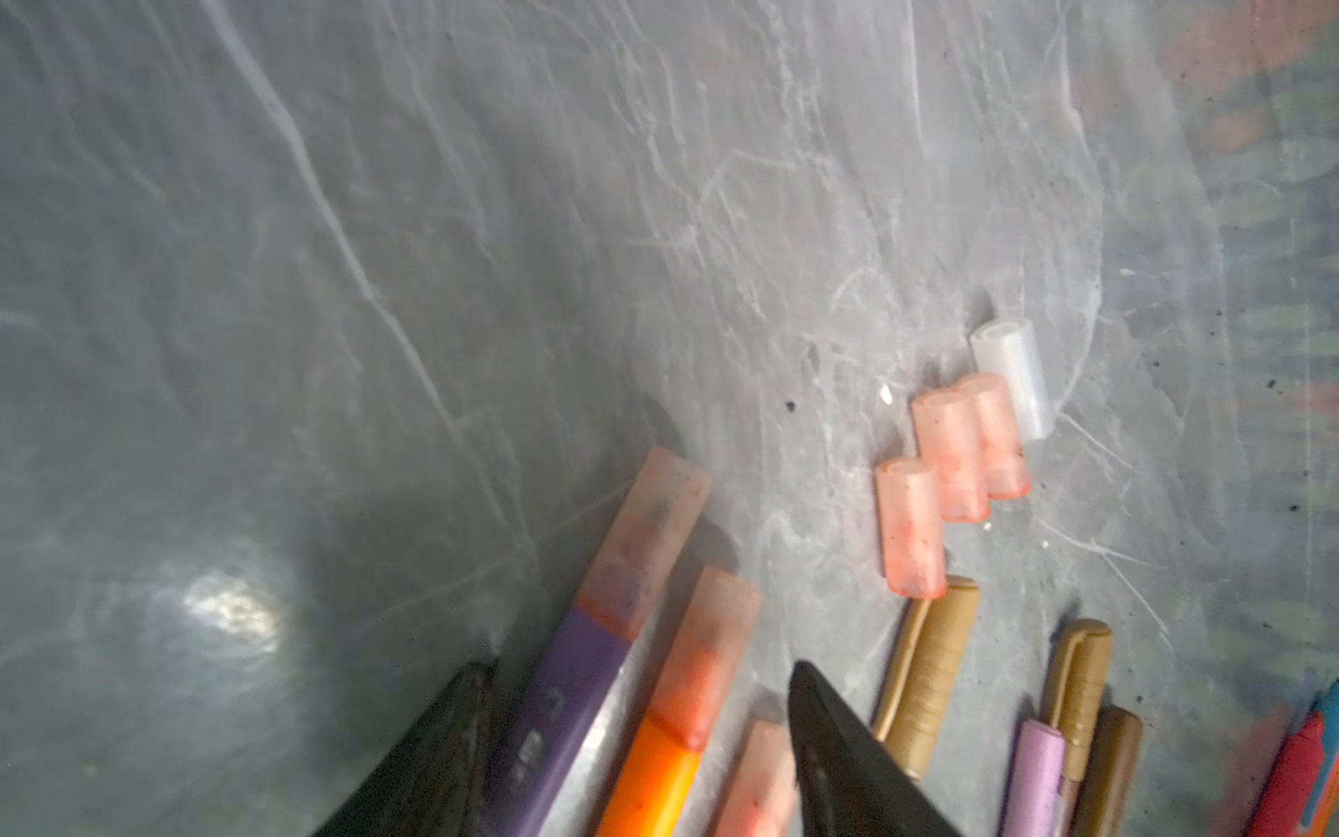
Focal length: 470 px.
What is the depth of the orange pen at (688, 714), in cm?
10.5
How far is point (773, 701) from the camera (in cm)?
13.1
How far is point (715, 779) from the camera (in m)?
0.126
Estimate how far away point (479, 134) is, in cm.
8.8
